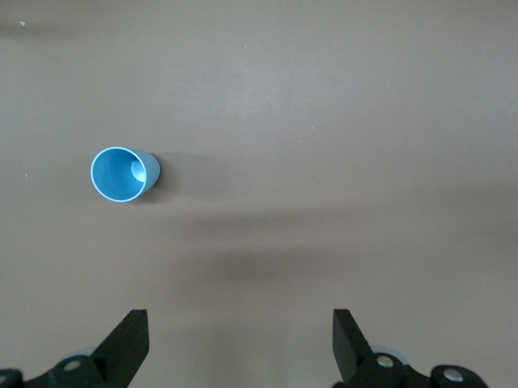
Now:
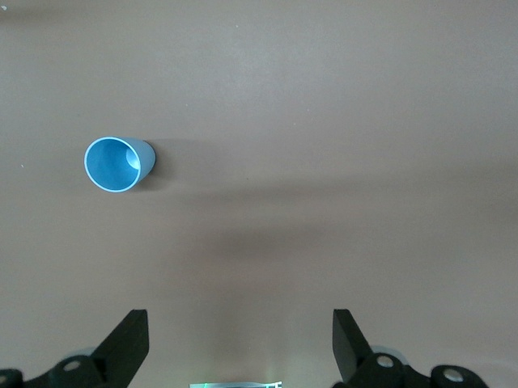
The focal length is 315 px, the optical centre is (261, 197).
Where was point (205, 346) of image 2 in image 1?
[201, 367]
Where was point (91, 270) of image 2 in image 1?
[87, 283]
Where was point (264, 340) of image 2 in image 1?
[263, 362]
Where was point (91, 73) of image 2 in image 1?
[102, 86]
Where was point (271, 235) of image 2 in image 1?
[273, 251]
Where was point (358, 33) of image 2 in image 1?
[362, 56]
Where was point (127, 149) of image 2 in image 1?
[133, 161]
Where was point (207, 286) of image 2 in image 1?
[206, 303]
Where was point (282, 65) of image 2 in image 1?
[289, 83]
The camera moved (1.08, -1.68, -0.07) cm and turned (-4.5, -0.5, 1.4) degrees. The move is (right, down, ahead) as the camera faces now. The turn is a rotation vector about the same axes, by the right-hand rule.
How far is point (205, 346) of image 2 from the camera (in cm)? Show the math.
In image 1: (201, 367)
Lens distortion: small
With the camera's turn undone = (201, 367) rotated by (4.5, 0.5, -1.4) degrees = (210, 337)
Shift in y = 337 − 346 = -9 px, too small to triangulate
Depth by eye ≈ 65.1 cm
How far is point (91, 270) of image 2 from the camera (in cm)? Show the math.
In image 1: (87, 283)
Lens distortion: small
With the camera's turn undone = (87, 283) rotated by (4.5, 0.5, -1.4) degrees = (96, 261)
Shift in y = 261 − 270 = -9 px, too small to triangulate
Depth by eye ≈ 60.3 cm
